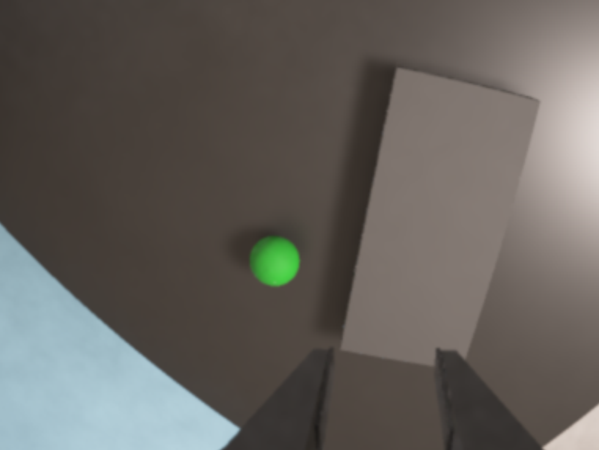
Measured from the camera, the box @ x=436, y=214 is 38.5 centimetres away.
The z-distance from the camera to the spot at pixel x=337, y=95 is 40.1 centimetres.
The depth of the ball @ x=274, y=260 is 41.6 centimetres.
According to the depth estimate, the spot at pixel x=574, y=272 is 41.2 centimetres from the camera.
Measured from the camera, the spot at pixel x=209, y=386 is 52.8 centimetres away.
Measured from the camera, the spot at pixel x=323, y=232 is 44.3 centimetres away.
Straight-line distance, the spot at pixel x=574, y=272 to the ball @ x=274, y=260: 27.2 centimetres.
